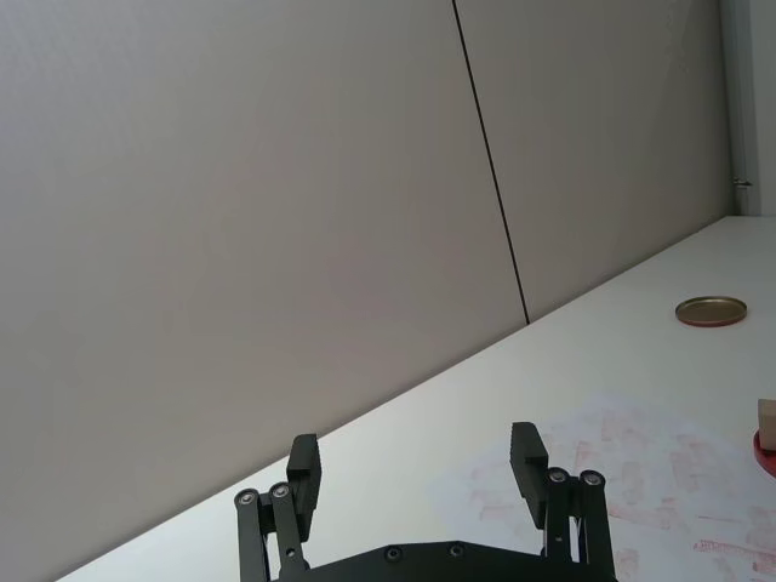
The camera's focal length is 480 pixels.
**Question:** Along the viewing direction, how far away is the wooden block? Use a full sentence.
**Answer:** From where the picture was taken, the wooden block is about 0.333m away.

